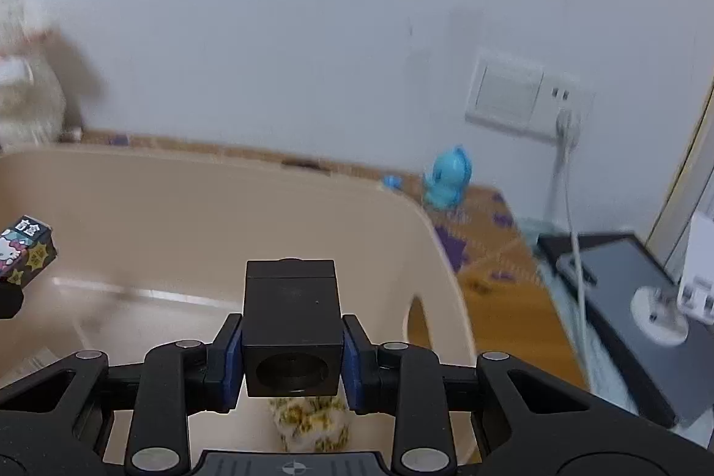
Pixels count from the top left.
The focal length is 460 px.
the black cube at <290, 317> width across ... 2.8 centimetres
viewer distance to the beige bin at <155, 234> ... 33.0 centimetres
